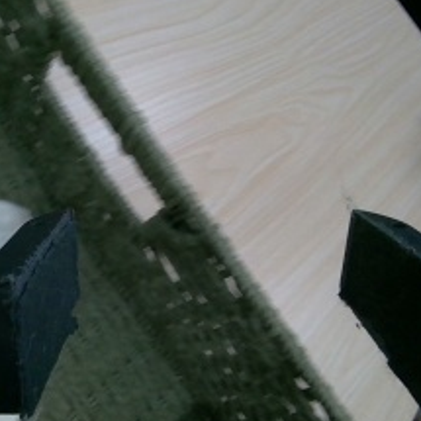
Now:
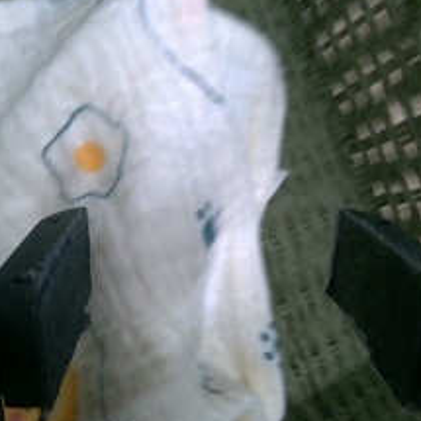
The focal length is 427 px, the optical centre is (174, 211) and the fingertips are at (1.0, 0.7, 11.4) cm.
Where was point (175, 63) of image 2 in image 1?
out of view
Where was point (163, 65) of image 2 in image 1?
out of view
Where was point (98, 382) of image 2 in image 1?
out of view
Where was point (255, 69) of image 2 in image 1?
[5, 227]
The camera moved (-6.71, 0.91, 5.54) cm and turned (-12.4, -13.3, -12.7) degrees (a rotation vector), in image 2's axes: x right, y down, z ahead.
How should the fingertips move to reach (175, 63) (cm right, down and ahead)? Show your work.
Match in image 1: out of view, so can't triangulate
Estimated depth ≈ 13.9 cm
Right of the camera = (x - centre x) × depth / focal length = (175 - 174) × 13.9 / 427 = 0.0 cm
Down from the camera = (y - centre y) × depth / focal length = (63 - 211) × 13.9 / 427 = -4.8 cm
From the fingertips = (right, down, depth) - fingertips = (0.0, -4.8, 13.9) - (1.0, 0.7, 11.4) = (-1.0, -5.5, 2.5) cm
Would the fingertips close on that exact spot? no
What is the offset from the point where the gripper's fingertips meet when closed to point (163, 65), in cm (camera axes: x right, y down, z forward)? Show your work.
Match in image 1: out of view, so can't triangulate
Estimated depth ≈ 13.8 cm
Right of the camera = (x - centre x) × depth / focal length = (163 - 174) × 13.8 / 427 = -0.4 cm
Down from the camera = (y - centre y) × depth / focal length = (65 - 211) × 13.8 / 427 = -4.7 cm
From the fingertips = (right, down, depth) - fingertips = (-0.4, -4.7, 13.8) - (1.0, 0.7, 11.4) = (-1.4, -5.4, 2.4) cm
Would the fingertips close on that exact spot? no
